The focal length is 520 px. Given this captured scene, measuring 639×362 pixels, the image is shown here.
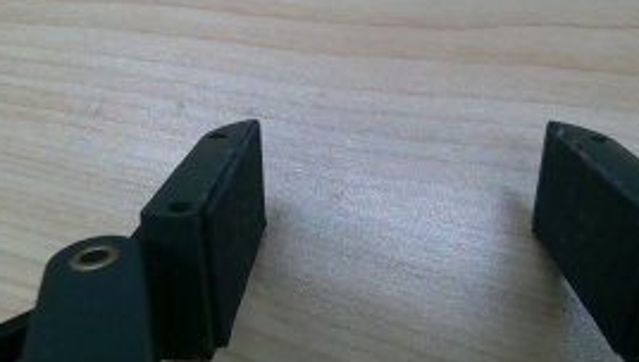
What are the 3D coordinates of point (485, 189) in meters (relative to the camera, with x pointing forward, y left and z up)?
(0.109, -0.036, -0.002)

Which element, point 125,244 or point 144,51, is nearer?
point 125,244

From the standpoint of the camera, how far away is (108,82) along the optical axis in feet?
0.417

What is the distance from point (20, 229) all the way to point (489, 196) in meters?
0.098

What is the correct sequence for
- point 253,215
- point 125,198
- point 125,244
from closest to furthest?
1. point 125,244
2. point 253,215
3. point 125,198

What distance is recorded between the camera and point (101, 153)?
0.119 metres

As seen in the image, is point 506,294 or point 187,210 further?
point 506,294

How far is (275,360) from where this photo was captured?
9.8cm

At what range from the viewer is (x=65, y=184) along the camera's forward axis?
0.116m

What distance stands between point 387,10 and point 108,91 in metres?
0.072

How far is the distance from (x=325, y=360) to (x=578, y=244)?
4.9 centimetres

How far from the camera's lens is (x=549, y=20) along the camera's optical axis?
0.128m

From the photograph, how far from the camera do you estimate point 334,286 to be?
103 mm

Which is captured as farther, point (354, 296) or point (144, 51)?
point (144, 51)

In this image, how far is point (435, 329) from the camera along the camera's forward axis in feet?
0.322

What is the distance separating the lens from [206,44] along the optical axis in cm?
13.1

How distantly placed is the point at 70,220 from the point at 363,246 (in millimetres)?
61

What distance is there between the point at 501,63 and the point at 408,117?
1.13 inches

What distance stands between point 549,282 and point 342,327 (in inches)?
1.63

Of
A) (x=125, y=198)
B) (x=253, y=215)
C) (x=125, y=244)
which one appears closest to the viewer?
(x=125, y=244)

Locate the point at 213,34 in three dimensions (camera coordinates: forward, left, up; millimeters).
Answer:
(132, 27, 37)

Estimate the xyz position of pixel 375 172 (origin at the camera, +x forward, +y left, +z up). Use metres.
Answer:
(0.113, -0.012, 0.002)

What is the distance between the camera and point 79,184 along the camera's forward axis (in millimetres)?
116
